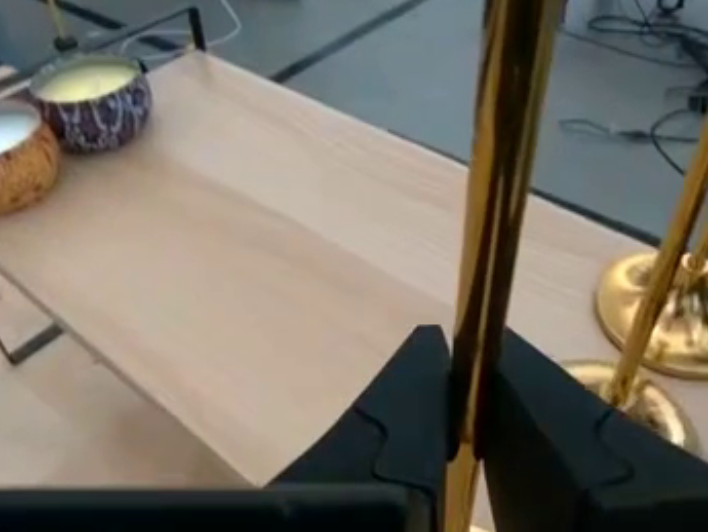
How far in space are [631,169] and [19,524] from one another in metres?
2.121

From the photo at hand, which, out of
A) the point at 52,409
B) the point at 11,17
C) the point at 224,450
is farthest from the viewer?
the point at 11,17

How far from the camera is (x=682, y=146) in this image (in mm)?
2021

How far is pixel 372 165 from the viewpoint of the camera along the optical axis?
361 mm

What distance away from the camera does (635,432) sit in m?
0.067

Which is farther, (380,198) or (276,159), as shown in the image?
(276,159)

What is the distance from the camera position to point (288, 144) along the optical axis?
0.378 m

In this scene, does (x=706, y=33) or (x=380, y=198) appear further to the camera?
(x=706, y=33)

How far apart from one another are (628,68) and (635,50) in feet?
0.529

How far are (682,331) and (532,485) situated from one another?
21.8cm

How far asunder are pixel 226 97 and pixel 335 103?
75.29 inches

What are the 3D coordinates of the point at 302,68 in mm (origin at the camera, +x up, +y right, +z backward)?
(736, -188, -2459)

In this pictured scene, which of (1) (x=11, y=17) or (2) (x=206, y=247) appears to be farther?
(1) (x=11, y=17)

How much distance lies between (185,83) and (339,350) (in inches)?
9.78

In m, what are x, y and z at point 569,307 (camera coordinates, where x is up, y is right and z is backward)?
(-0.017, 0.093, -0.282)

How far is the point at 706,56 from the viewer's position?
7.721ft

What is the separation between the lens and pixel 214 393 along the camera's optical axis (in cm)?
26.1

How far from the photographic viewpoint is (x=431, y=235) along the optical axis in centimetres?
31.8

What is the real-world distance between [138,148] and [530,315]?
239mm

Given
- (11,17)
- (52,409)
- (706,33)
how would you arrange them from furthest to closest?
(11,17)
(706,33)
(52,409)

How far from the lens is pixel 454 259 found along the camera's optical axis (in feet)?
1.000

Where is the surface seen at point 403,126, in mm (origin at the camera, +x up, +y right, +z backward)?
(458, 164, -2154)

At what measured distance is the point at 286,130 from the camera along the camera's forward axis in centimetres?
38.9
